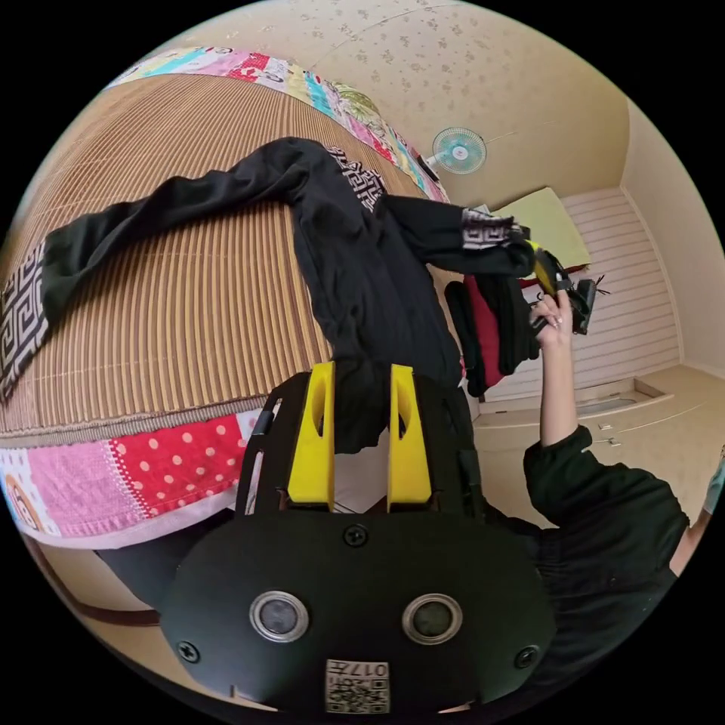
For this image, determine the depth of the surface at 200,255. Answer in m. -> 0.20 m.
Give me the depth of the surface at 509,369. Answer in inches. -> 30 in.
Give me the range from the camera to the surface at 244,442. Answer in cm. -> 22 cm.
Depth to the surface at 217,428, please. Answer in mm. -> 197 mm.
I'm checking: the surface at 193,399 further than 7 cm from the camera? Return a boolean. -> True
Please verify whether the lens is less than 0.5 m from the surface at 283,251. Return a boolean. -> True
